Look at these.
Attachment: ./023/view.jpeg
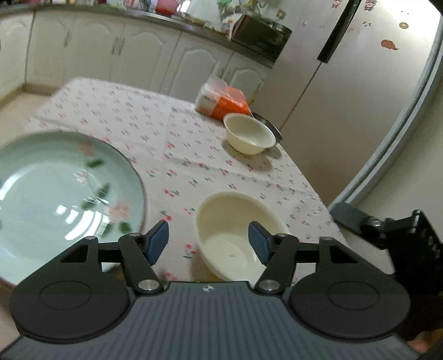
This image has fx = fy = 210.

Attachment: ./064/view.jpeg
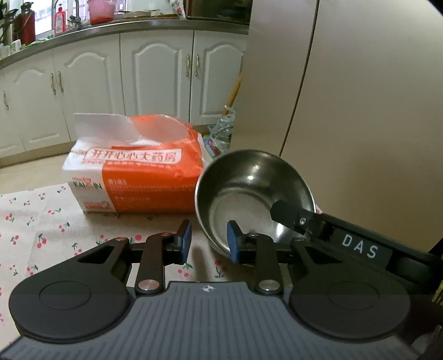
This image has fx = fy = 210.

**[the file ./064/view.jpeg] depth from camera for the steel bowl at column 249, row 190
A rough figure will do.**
roughly 17cm

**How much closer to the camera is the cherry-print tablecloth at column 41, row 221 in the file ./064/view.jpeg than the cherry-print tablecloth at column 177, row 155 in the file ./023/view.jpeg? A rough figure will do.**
14cm

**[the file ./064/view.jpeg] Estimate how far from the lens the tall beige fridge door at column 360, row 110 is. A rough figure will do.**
roughly 28cm

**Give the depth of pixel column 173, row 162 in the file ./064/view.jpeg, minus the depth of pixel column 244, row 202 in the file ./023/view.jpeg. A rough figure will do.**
-7cm

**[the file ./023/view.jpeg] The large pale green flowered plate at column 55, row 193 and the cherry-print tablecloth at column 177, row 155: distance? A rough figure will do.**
roughly 17cm

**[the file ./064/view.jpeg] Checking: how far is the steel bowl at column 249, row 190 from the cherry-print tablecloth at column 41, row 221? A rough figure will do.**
roughly 19cm

